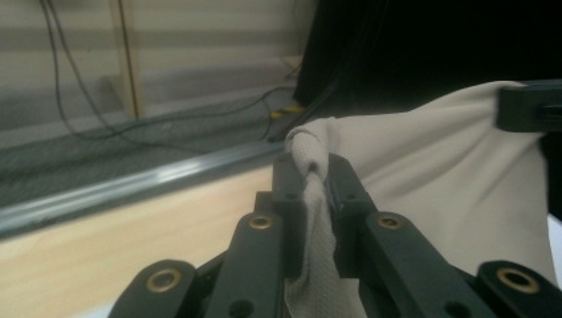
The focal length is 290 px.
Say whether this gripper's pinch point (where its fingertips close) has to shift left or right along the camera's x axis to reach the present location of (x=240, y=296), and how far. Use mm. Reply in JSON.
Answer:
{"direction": "left", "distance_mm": 18}

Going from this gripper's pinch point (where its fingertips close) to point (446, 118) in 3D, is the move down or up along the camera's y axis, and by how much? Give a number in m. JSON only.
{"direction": "up", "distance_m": 0.029}

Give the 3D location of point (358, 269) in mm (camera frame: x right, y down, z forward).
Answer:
(22, 30, 78)

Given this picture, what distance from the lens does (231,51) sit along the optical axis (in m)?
1.433

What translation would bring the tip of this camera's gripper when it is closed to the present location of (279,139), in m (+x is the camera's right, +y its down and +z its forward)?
(-0.014, -0.104, 1.376)

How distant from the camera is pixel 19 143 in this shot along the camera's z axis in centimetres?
109.9

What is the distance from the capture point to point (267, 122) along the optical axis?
5.204ft

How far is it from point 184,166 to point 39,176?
50.1 cm

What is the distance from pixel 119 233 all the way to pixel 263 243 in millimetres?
271

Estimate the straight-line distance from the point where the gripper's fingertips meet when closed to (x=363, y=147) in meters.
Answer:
0.057

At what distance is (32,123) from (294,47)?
1.321 m

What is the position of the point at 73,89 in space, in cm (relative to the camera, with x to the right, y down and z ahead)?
(-101.3, -34.0, 139.7)

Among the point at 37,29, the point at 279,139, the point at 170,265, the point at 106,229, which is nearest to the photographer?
the point at 170,265

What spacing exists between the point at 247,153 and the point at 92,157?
635mm

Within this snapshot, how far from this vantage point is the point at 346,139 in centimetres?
15.7

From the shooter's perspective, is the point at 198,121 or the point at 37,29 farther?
the point at 198,121

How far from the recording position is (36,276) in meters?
0.238

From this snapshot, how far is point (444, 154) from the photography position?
15.6 cm

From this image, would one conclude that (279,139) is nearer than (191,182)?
No

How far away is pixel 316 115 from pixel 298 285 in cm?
148.7

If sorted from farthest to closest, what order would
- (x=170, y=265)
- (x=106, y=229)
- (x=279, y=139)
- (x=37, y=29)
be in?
(x=279, y=139), (x=37, y=29), (x=106, y=229), (x=170, y=265)

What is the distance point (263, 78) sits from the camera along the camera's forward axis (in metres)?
1.933

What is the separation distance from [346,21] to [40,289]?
135.2 centimetres

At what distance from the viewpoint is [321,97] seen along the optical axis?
1.476 metres

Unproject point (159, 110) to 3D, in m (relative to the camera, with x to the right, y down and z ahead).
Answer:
(-0.605, -0.242, 1.444)

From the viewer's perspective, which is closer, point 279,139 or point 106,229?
point 106,229

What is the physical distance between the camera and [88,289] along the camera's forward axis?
0.239 m
